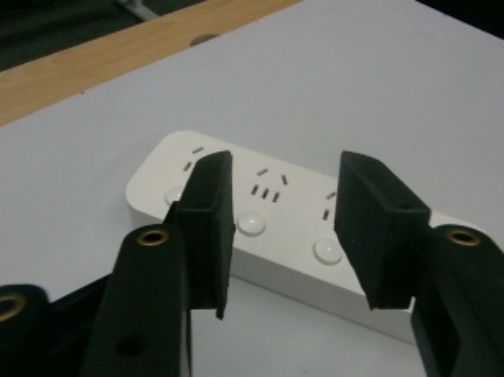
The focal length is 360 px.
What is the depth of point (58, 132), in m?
0.263
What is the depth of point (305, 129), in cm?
28.6
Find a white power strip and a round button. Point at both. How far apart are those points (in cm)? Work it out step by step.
White power strip: at (290, 259), depth ~ 18.2 cm
Round button: at (326, 247), depth ~ 18.6 cm
Gap across the image ~ 2.0 cm
Depth gap = 18.6 - 18.2 = 0.4 cm
Straight-line distance = sqrt(gap across the image**2 + depth gap**2) = sqrt(2.0**2 + 0.4**2) = 2.0 cm
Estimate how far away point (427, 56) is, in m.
0.363
